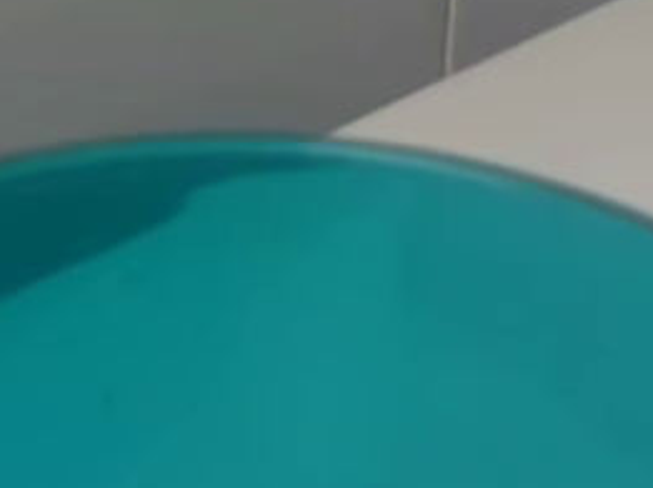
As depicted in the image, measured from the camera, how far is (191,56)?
49.9 centimetres

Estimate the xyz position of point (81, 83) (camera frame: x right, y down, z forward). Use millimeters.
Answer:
(-76, -50, 469)

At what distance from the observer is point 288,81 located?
0.541 m

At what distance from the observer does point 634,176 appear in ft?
1.180

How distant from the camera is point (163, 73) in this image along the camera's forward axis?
19.45 inches

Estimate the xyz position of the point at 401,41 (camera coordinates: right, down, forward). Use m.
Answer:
(0.028, -0.075, 0.576)

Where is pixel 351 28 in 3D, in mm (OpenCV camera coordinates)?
(9, -77, 553)

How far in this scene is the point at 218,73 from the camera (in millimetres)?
513

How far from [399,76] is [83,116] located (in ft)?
0.500

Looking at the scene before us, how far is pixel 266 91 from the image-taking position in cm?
53.5

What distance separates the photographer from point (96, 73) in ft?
1.549

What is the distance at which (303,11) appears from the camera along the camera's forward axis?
0.529 m

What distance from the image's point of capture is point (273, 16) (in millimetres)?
519
